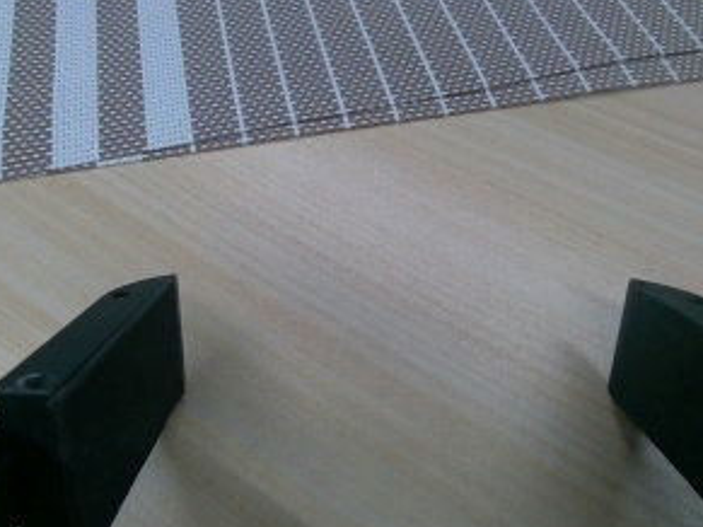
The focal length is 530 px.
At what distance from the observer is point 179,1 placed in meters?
0.155

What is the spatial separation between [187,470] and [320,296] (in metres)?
0.042

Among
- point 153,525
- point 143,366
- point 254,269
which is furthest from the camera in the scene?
point 254,269

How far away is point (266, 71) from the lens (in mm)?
141

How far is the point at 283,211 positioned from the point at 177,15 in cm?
7.7

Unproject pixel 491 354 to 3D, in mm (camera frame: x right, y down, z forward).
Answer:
(28, 18, 105)

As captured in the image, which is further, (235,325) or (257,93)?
(257,93)

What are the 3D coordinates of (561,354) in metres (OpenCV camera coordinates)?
(0.042, 0.018, 0.105)

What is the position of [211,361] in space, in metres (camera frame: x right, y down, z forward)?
(-0.028, 0.019, 0.103)

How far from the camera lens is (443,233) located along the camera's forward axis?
0.388 ft

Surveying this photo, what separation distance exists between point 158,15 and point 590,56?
0.124 metres

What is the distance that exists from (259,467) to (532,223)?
78mm

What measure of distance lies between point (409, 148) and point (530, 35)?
56mm

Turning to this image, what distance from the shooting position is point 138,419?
68 mm

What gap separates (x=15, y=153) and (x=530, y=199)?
0.125 m

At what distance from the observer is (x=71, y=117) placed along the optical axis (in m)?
0.132

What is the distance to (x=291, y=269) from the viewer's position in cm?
11.3

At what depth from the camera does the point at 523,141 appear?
131 millimetres

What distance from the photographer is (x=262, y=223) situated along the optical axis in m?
0.119

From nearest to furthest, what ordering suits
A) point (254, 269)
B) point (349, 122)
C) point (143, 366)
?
point (143, 366)
point (254, 269)
point (349, 122)

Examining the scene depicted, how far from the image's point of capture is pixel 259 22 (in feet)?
0.495

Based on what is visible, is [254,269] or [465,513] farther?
[254,269]

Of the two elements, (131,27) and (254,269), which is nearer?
(254,269)
